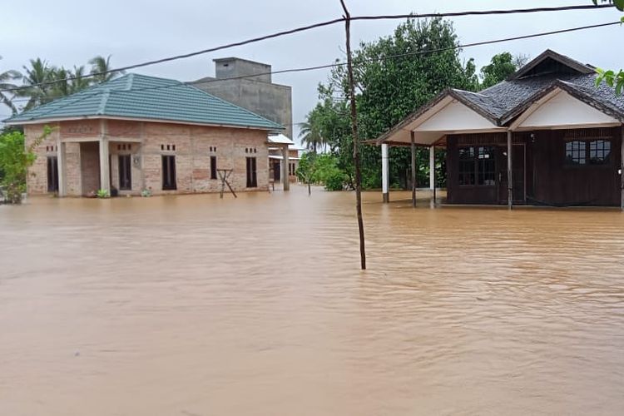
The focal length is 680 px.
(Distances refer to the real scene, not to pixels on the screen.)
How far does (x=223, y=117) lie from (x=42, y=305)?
3104 cm

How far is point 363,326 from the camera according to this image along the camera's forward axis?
5961 mm

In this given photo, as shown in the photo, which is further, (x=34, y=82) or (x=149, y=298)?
(x=34, y=82)

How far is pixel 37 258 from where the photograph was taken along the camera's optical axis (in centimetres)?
1057

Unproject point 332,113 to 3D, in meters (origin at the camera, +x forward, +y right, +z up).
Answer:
(36.16, 1.08, 5.02)

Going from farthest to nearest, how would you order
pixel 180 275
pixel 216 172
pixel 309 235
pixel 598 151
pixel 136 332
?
pixel 216 172, pixel 598 151, pixel 309 235, pixel 180 275, pixel 136 332

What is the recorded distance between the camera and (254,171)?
40.0 m

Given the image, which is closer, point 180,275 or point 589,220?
point 180,275

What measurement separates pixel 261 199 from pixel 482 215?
14230 millimetres

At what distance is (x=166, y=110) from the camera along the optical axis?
34406 mm

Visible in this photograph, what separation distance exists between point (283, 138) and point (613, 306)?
40936 millimetres

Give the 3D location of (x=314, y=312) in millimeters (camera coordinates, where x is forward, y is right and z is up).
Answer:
(6527, 28, -1001)

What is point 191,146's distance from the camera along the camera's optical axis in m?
35.4

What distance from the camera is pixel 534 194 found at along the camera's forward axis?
71.0 feet

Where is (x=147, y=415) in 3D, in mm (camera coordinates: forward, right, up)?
(3947, -953, -1204)

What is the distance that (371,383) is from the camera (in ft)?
14.7

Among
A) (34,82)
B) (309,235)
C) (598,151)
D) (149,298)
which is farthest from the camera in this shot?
(34,82)

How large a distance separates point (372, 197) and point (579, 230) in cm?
1688

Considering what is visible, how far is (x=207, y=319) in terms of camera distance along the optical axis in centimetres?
631

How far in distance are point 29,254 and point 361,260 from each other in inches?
221

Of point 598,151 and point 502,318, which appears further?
point 598,151

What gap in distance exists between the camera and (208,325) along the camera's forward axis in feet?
19.9

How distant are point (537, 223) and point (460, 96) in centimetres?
583
